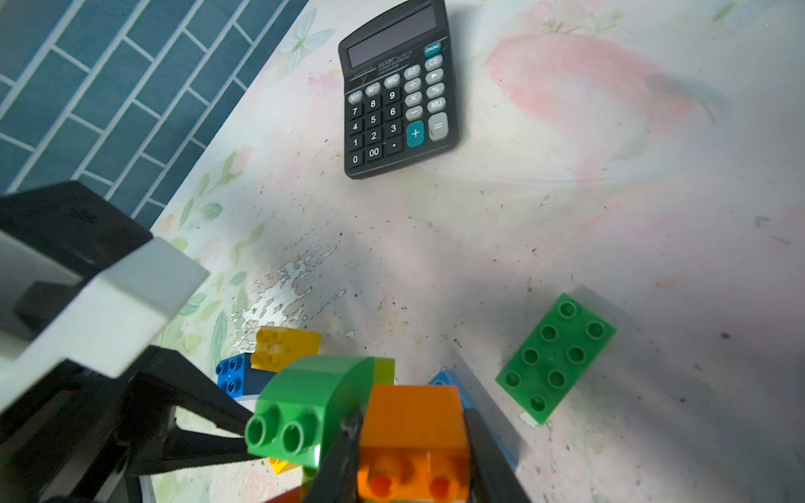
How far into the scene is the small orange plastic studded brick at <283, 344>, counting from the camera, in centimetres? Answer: about 22.7 cm
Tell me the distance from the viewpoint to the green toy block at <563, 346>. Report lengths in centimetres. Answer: about 16.1 cm
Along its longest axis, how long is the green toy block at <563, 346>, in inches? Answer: about 2.5 in
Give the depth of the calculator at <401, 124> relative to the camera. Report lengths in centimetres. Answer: about 27.2 cm
